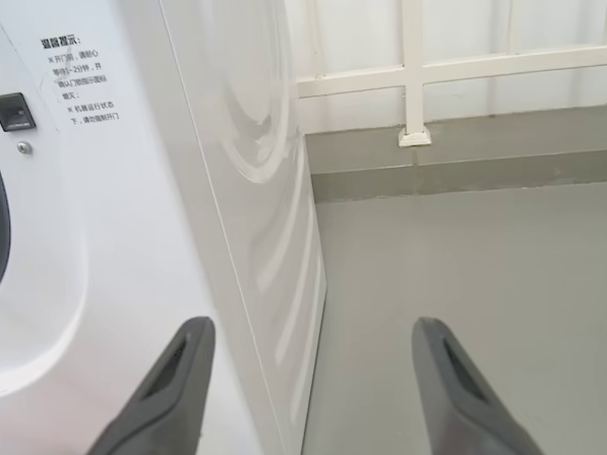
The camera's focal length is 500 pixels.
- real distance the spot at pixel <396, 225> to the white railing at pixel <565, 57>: 56.1 centimetres
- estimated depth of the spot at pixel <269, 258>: 53.3 centimetres
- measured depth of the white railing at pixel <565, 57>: 120.9 centimetres
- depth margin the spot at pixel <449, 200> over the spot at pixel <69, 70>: 90.6 centimetres
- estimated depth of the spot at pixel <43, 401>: 44.7 centimetres
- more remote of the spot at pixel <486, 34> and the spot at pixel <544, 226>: the spot at pixel <486, 34>
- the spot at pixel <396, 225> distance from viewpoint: 113.4 centimetres
